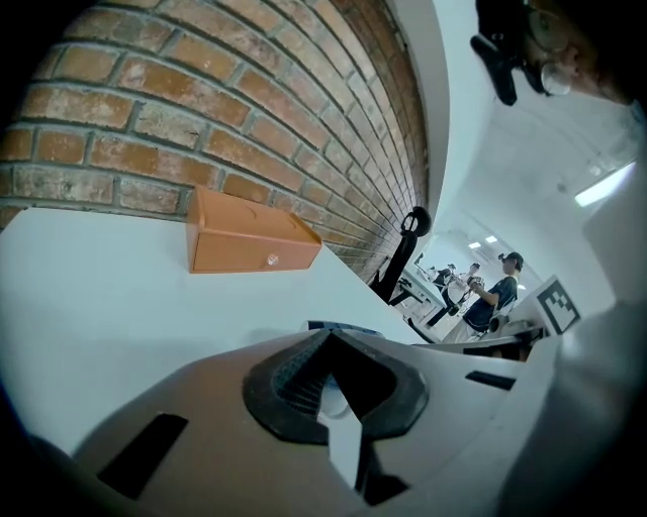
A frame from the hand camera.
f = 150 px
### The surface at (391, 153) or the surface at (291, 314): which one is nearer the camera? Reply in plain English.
Pretty sure it's the surface at (291, 314).

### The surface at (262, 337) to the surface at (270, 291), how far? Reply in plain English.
approx 82 mm

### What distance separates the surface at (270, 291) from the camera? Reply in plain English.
The depth is 231 mm.

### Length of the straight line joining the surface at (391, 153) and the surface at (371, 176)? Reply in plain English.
My estimate is 133 mm.

